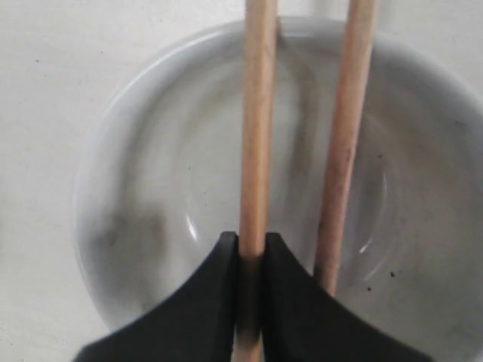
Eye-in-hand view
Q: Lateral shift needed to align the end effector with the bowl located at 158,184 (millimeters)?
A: 34mm left to line up with the bowl located at 158,184.
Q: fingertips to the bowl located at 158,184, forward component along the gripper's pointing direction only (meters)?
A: The bowl located at 158,184: 0.037m.
